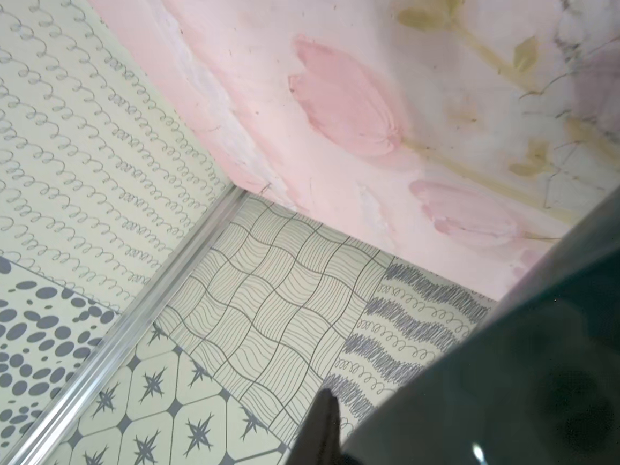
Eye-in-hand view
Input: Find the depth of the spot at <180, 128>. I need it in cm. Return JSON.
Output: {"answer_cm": 60.4}
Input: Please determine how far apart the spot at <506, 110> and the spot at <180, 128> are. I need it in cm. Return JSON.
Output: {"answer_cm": 52.7}
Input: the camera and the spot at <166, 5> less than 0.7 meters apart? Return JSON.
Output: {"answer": true}
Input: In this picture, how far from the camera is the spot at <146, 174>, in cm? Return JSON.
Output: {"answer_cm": 59.3}
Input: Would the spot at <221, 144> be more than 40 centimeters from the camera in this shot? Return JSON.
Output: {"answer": true}
